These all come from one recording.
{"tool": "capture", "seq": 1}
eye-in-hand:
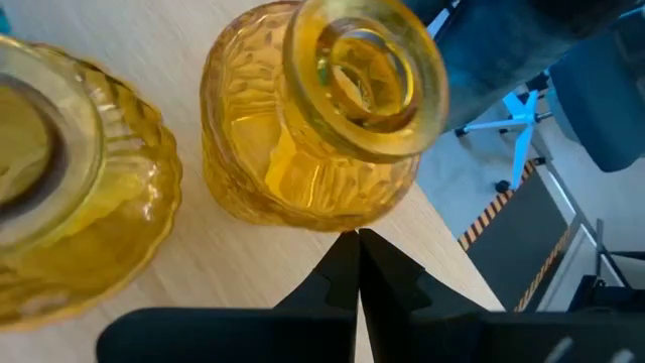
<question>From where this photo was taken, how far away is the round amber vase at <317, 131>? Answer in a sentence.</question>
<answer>The distance between the lens and the round amber vase at <317, 131> is 8.0cm.</answer>
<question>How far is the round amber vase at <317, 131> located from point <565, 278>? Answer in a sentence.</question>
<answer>distance from the round amber vase at <317, 131> to point <565, 278> is roughly 217.6cm</answer>
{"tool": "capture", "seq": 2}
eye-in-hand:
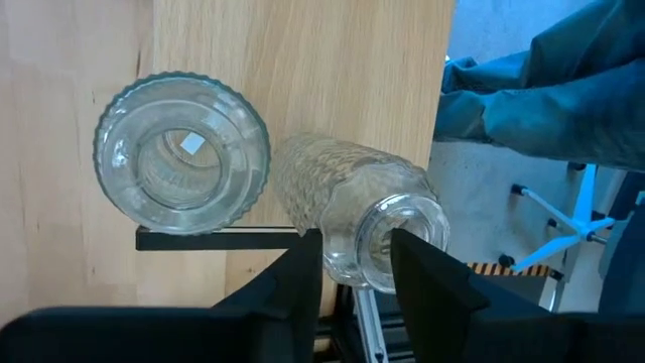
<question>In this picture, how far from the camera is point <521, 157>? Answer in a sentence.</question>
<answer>Point <521, 157> lies at roughly 151.1cm from the camera.</answer>
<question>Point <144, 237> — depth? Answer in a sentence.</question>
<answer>The camera sees point <144, 237> at a depth of 17.5cm.</answer>
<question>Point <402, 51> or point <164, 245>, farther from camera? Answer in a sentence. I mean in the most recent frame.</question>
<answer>Between point <164, 245> and point <402, 51>, the one that lies farther from the camera is point <402, 51>.</answer>
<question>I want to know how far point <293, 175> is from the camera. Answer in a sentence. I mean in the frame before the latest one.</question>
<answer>The z-distance from the camera to point <293, 175> is 9.1cm.</answer>
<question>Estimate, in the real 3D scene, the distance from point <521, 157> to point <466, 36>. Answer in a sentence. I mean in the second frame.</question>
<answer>In the real scene, point <521, 157> and point <466, 36> are separated by 63.1cm, point to point.</answer>
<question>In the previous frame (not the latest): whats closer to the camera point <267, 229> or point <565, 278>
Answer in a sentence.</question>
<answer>When point <267, 229> and point <565, 278> are compared by distance to the camera, the closer is point <267, 229>.</answer>
